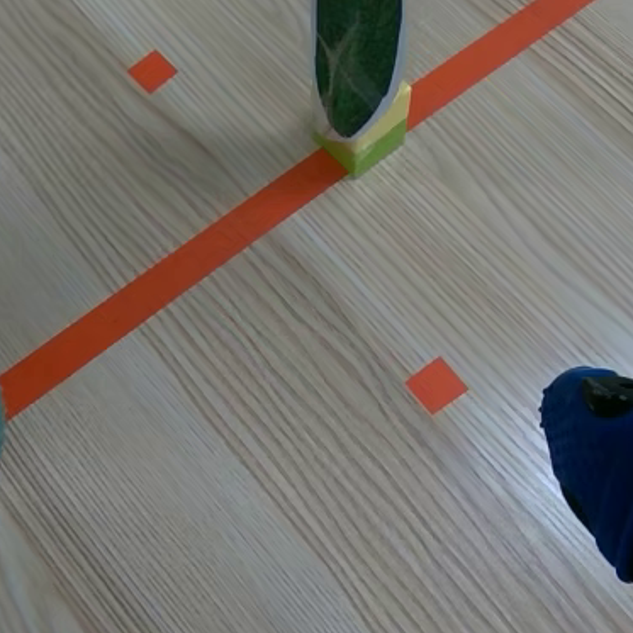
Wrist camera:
Query: What's the z-distance of the red square at (435, 386) from the camera (centimeters)?
Result: The red square at (435, 386) sits about 28.8 centimetres away.
Query: the red square at (435, 386) how wide
(Unit: centimeters)
Result: Around 2.0 centimetres, I'd say.
